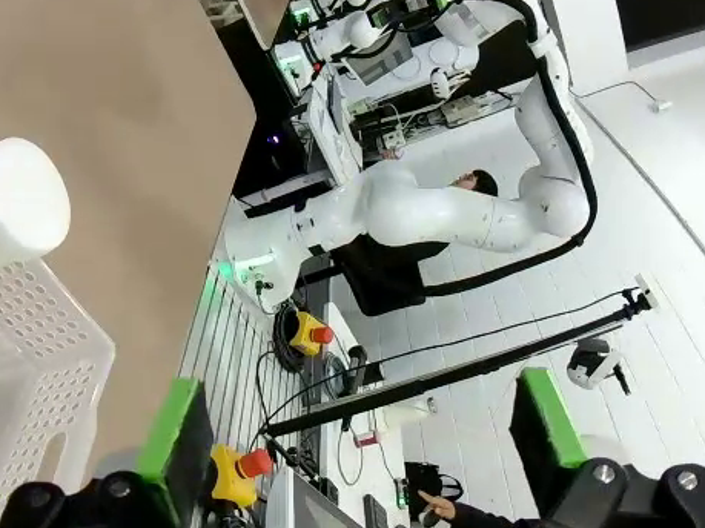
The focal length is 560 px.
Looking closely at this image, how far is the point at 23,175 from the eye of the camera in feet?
0.663

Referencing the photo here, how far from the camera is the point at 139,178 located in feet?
2.012

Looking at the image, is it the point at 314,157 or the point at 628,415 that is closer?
the point at 628,415

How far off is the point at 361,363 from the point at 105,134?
0.939m

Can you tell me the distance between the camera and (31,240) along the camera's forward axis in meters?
0.199

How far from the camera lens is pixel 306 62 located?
6.675 feet

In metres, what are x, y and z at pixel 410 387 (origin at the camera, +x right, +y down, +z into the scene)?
(0.091, 0.195, 0.856)

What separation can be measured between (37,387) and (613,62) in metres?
5.515

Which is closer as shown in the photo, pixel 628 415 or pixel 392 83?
pixel 628 415

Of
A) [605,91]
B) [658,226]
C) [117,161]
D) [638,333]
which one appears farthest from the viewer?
[605,91]

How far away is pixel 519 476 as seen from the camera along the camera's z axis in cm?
249.8

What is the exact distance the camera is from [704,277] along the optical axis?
275.9 centimetres

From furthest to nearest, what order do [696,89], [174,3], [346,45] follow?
1. [696,89]
2. [346,45]
3. [174,3]

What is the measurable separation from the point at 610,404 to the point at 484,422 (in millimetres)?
667

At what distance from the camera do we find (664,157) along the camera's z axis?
3614 millimetres

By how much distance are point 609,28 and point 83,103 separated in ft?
17.030

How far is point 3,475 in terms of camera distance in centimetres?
29.3

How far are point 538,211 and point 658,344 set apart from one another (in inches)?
83.71

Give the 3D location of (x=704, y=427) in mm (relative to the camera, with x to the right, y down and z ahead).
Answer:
(1642, 794, 2169)

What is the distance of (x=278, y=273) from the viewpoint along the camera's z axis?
110.8cm

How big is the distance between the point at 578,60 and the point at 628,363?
3.281 metres

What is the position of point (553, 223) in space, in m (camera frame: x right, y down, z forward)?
(0.376, -0.073, 0.991)

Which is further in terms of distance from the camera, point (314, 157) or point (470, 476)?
point (314, 157)
